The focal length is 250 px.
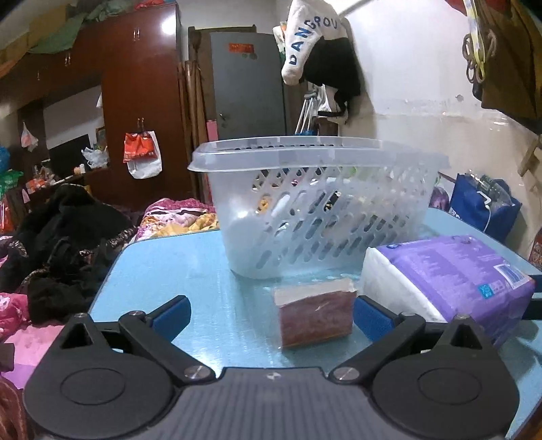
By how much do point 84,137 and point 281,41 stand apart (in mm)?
2125

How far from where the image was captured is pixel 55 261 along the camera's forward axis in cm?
61.9

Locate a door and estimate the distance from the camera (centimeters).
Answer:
[247,85], 223.4 centimeters

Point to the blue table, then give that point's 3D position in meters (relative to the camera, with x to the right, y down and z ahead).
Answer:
(203, 271), at (-0.074, 0.033, 0.269)

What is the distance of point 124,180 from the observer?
203.1cm

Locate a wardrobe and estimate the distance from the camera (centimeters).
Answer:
(136, 112), 181.5 centimeters

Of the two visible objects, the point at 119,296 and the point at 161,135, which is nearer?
the point at 119,296

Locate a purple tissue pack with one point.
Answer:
[451,281]

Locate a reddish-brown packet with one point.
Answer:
[315,316]

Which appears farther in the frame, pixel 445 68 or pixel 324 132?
pixel 324 132

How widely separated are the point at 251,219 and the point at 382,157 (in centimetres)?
12.8

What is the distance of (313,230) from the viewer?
0.232 meters

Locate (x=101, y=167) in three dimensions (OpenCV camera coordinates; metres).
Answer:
(-1.644, -0.717, 1.972)

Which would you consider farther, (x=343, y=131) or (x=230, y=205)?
(x=343, y=131)

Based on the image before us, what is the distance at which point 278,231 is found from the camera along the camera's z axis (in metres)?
0.226

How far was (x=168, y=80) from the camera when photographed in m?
1.778

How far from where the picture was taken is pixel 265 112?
7.935 feet

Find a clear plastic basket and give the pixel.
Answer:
(318,217)

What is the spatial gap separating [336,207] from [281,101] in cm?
263.6

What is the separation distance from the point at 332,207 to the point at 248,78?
2.589 m

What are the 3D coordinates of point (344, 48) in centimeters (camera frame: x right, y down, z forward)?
(41.1, -108.9, 107.4)

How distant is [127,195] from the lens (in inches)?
82.25

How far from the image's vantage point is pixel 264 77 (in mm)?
2243
